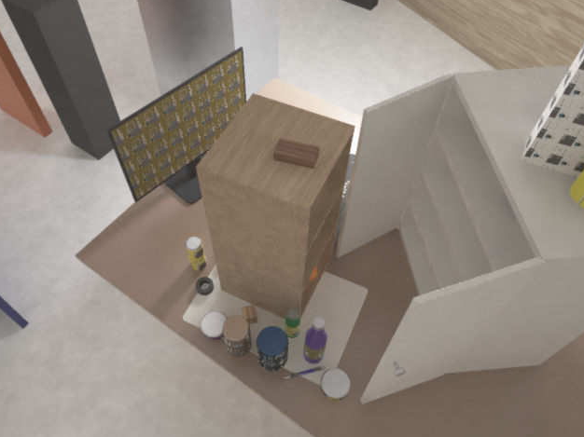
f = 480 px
> If I drew a straight line from the monitor at column 179, row 129 to the jar at column 237, row 335, how long would it be in feet? A rough figure will do. Leave out the unit.
2
> How much distance separates the camera from the monitor at column 179, row 129 in feet? A rough figure will do. Leave out the unit.
5
> Estimate the true distance between the spot at column 276, row 366 and the spot at column 40, row 20. [feet] A rough figure will do. Leave out the unit.
6
> Estimate the distance that separates the cube at column 250, row 314 and the spot at column 174, row 168. [feet] A rough figure will do. Leave out the unit.
2
> Would you say the jar at column 237, row 335 or the spot at column 40, row 20 is farther from the camera?
spot at column 40, row 20
